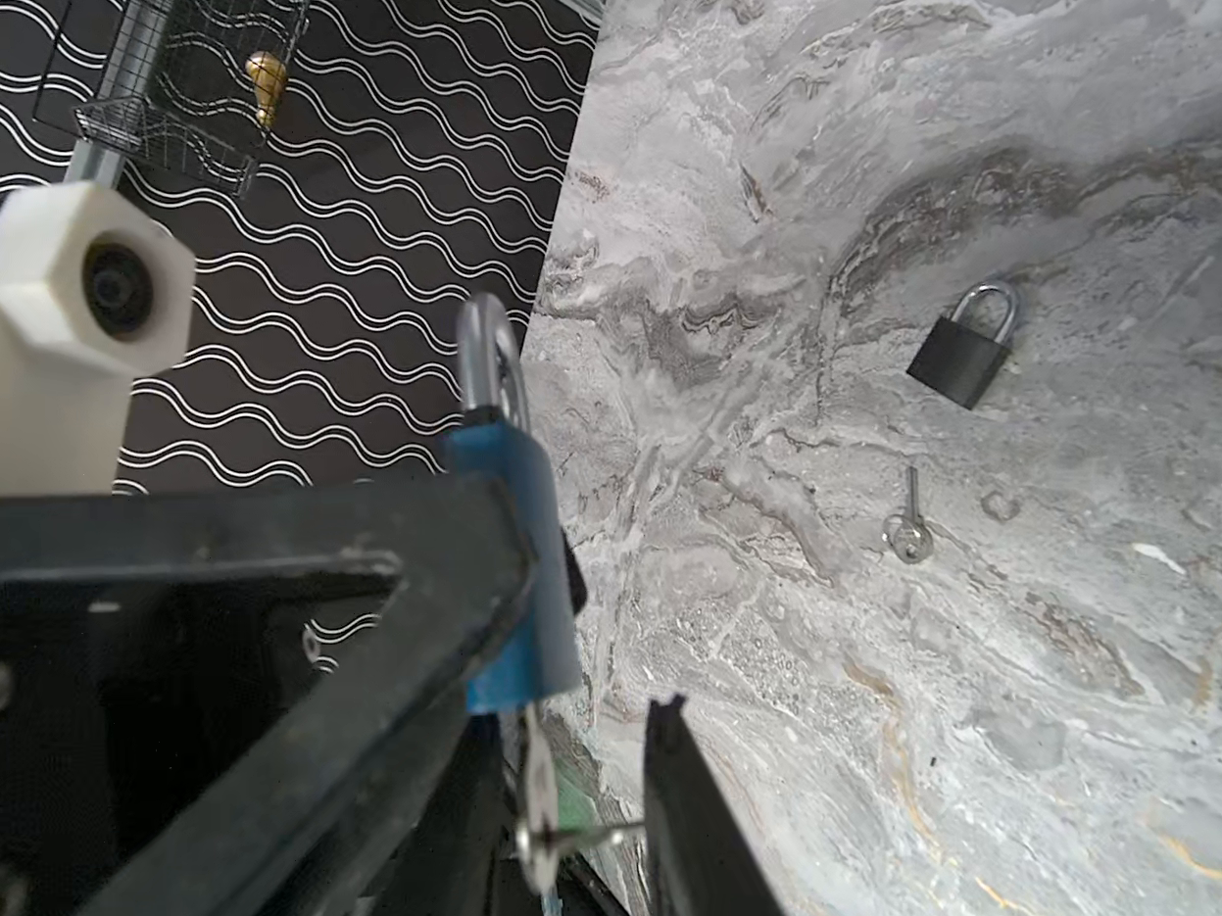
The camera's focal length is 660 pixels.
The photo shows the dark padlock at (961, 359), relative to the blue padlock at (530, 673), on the right.
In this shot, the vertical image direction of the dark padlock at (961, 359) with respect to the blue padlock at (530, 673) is up.
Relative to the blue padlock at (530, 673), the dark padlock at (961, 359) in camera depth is farther.
